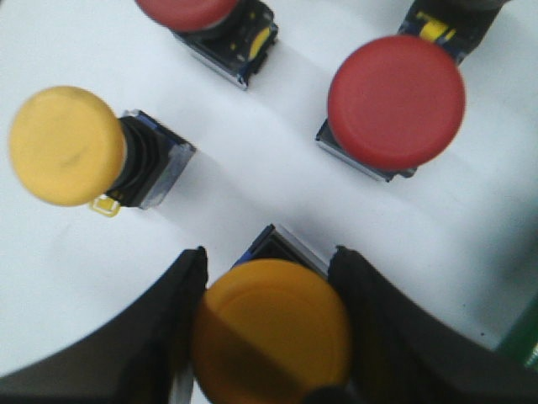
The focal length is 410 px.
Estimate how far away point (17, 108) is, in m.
0.214
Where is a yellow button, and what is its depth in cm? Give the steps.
Pixel: (65, 139)
Edge pixels: (67, 87), (67, 205)
Apparent size = 205 - 87 = 118 px
True size ≈ 3.7 cm
Depth = focal length · true size / apparent size = 410 · 3.7 / 118 = 12.9 cm
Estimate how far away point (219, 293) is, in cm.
10.0
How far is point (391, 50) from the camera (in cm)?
11.8
